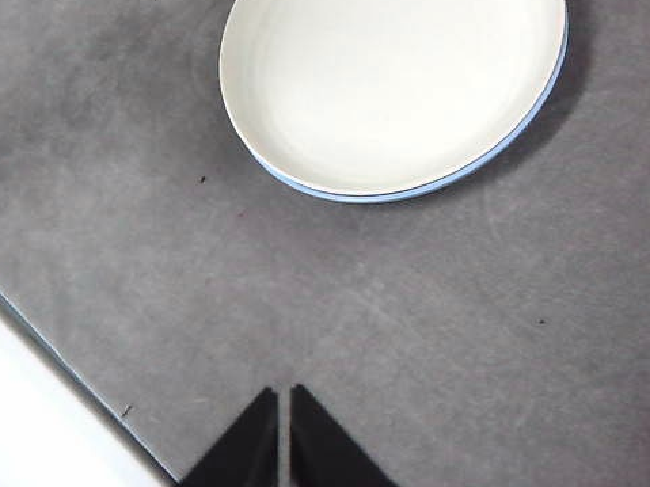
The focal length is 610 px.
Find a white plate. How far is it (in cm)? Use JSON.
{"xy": [386, 61], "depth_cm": 38.7}
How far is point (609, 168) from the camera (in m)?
0.320
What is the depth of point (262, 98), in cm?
40.6
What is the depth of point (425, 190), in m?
0.334
